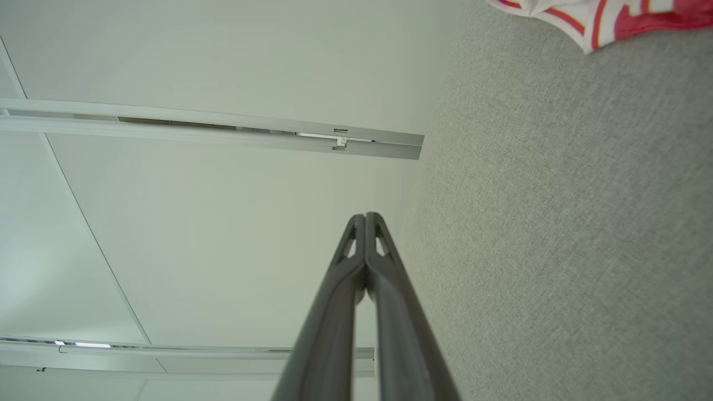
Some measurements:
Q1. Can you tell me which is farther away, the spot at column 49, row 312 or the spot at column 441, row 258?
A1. spot at column 49, row 312

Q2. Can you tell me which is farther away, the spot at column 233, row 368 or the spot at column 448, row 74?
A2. spot at column 233, row 368

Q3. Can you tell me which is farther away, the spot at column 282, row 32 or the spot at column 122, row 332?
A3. spot at column 122, row 332

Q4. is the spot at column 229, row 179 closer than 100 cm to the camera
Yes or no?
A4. yes

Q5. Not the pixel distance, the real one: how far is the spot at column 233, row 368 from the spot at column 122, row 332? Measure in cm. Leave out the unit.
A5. 51.4

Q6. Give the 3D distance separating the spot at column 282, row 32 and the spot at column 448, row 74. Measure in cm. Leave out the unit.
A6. 43.7

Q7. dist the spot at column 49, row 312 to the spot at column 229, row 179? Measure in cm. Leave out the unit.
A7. 110.7

